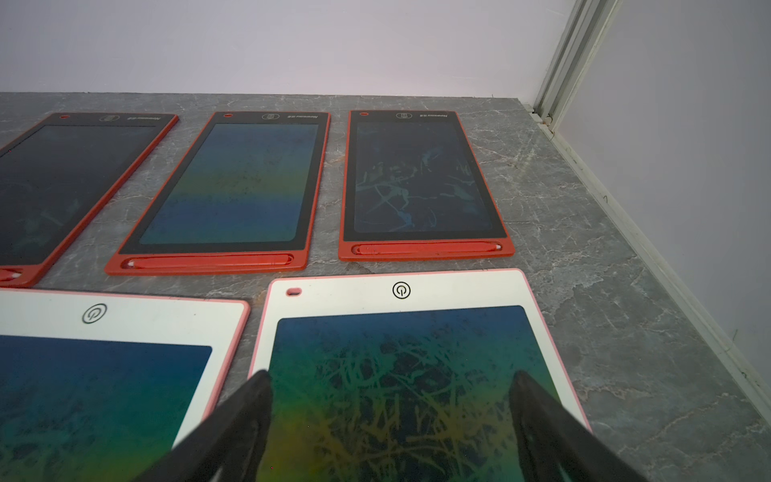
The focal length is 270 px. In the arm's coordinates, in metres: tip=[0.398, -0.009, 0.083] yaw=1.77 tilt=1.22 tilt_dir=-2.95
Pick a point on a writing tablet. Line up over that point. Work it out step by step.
Writing tablet: pixel (229, 216)
Going straight down, the gripper lands at: (387, 429)
Offset right in the picture ≈ -0.141 m
Offset up in the picture ≈ 0.143 m
Picture right, in the arm's axes = (cos(yaw), sin(yaw)) = (cos(1.77), sin(1.77)) = (-0.198, 0.980)
Picture up, in the arm's axes = (-sin(yaw), cos(yaw)) = (-0.980, -0.198)
Move = offset right × picture right + offset up × picture up = -0.141 × (-0.198, 0.980) + 0.143 × (-0.980, -0.198) = (-0.112, -0.166) m
Goal = tip + move = (0.398, -0.009) + (-0.112, -0.166) = (0.286, -0.175) m
Distance to move = √((-0.112)² + (-0.166)²) = 0.200 m
Lined up to begin with (within 0.02 m)? 0.200 ≥ 0.02, so no
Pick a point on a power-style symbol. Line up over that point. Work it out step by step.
Power-style symbol: pixel (400, 290)
Going straight down, the gripper lands at: (387, 429)
Offset right in the picture ≈ 0.009 m
Offset up in the picture ≈ 0.078 m
Picture right, in the arm's axes = (cos(yaw), sin(yaw)) = (cos(1.77), sin(1.77)) = (-0.198, 0.980)
Picture up, in the arm's axes = (-sin(yaw), cos(yaw)) = (-0.980, -0.198)
Move = offset right × picture right + offset up × picture up = 0.009 × (-0.198, 0.980) + 0.078 × (-0.980, -0.198) = (-0.078, -0.007) m
Goal = tip + move = (0.398, -0.009) + (-0.078, -0.007) = (0.320, -0.016) m
Distance to move = √((-0.078)² + (-0.007)²) = 0.078 m
Lined up to begin with (within 0.02 m)? 0.078 ≥ 0.02, so no
